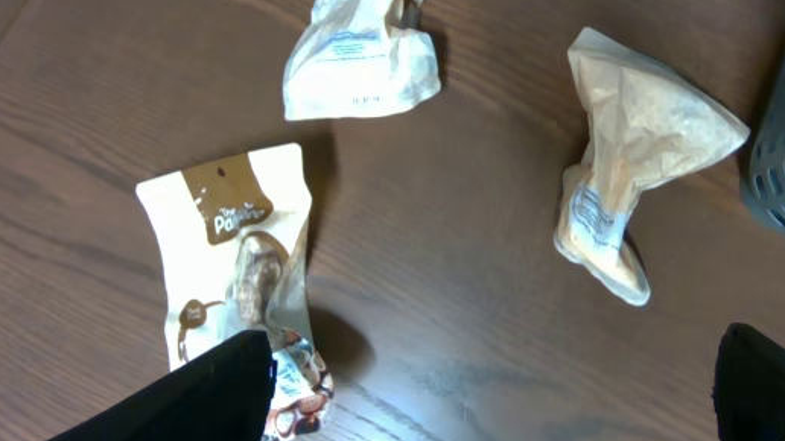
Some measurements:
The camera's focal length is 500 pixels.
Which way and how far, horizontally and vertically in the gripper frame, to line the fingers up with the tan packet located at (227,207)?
187 mm left, then 116 mm down.
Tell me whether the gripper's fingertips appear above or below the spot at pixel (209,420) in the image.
Above.
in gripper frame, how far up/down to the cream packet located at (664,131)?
56 mm down.
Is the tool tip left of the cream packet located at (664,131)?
Yes.
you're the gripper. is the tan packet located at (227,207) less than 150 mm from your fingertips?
No.
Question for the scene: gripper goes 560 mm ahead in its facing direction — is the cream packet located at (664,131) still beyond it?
No.
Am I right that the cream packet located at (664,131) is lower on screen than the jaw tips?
No.
